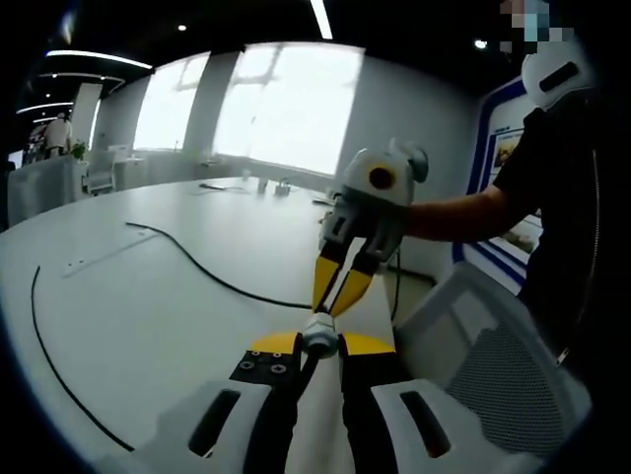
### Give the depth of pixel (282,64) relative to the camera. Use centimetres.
The depth is 203.6 cm.

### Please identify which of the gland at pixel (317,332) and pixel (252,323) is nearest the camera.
The gland at pixel (317,332) is the nearer one.

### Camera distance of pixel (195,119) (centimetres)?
242.6 cm.

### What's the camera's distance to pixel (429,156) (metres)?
Depth: 2.031 m.

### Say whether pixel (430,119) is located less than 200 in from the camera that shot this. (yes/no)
yes

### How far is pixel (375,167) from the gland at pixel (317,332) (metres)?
That's roughly 0.159 m.

